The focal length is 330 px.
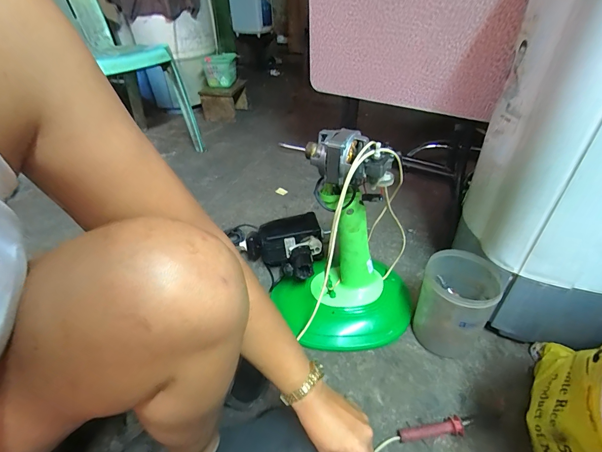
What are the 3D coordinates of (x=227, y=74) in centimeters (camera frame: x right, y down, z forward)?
(-37.4, -77.5, 168.9)

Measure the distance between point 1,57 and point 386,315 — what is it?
71.4 cm

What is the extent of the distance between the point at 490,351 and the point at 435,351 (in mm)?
117

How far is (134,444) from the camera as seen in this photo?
1.778 ft

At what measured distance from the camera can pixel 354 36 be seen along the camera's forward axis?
855 millimetres

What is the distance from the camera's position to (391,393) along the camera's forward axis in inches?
23.95

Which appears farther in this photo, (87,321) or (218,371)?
(218,371)

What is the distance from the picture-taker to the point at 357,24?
83.3 cm

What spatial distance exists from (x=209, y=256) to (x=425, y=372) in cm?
58.2

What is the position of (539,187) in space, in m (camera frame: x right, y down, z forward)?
(0.398, -0.063, 0.532)

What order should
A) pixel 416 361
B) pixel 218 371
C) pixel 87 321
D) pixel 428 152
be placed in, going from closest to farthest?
pixel 87 321
pixel 218 371
pixel 416 361
pixel 428 152

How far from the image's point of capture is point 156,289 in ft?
0.657

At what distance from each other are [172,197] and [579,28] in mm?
537

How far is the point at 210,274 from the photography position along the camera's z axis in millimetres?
223

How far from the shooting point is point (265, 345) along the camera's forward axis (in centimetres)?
38.0

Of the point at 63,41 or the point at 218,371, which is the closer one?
the point at 63,41

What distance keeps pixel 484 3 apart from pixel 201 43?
1.429 m

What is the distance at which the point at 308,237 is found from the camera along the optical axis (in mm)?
816

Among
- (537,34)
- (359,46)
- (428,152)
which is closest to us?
(537,34)

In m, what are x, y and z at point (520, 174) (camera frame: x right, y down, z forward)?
(0.391, -0.091, 0.568)

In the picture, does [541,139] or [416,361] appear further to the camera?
[416,361]

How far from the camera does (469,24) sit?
2.268 feet

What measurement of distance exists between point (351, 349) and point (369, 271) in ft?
0.560
